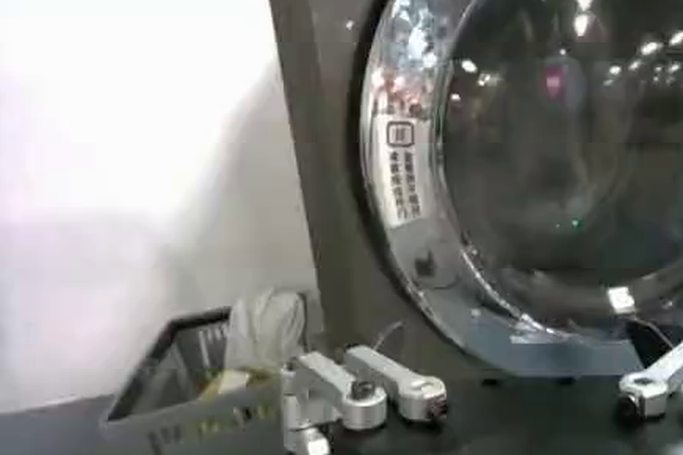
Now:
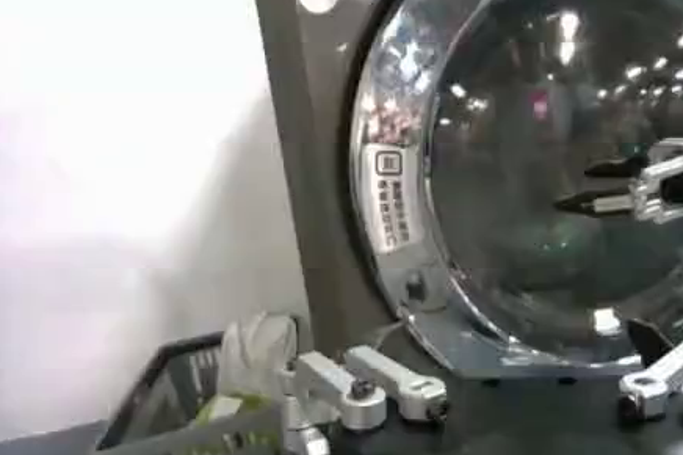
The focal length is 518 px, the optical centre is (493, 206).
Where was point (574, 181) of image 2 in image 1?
[586, 159]
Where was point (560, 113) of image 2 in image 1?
[573, 89]
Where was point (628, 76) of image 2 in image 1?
[644, 51]
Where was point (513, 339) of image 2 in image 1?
[525, 317]
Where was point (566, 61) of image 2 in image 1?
[580, 35]
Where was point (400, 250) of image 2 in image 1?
[411, 225]
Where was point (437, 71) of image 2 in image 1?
[449, 42]
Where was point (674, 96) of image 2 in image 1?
out of view
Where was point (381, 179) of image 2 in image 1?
[392, 151]
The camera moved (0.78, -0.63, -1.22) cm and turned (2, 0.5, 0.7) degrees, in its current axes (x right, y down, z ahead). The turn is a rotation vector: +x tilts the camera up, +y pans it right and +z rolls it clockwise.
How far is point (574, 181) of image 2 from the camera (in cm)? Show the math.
Same point in image 1: (586, 159)
Lens distortion: small
With the camera's turn undone = (586, 159) rotated by (-2, -0.5, -0.7) degrees = (581, 176)
Shift in x = 581 - 574 = 7 px, too small to triangulate
Depth ~ 57.8 cm
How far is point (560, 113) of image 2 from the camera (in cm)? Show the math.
Same point in image 1: (573, 89)
Lens distortion: small
With the camera's turn undone = (573, 89) rotated by (-2, -0.5, -0.7) degrees = (567, 107)
Shift in x = 567 - 560 = 7 px, too small to triangulate
Depth ~ 56.6 cm
